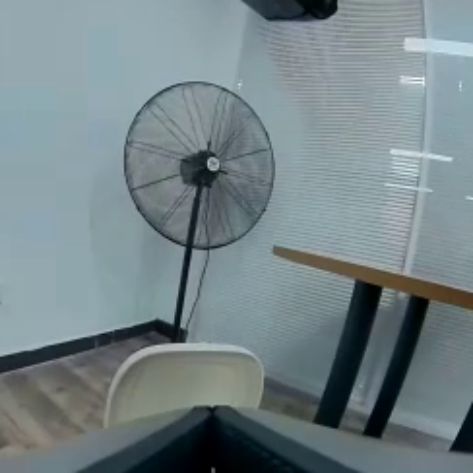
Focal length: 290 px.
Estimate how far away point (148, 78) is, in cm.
147.8
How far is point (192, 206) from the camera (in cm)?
145.3
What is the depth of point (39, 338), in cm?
128.1
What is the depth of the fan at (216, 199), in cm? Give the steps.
True size ≈ 62.2 cm
Opposite edges: (149, 221), (272, 181)
Size in pixels = √((272 − 149)² + (221 − 181)²) = 129 px
Distance = focal length × true size / size in pixels = 290 × 62.2 / 129 = 139.8 cm
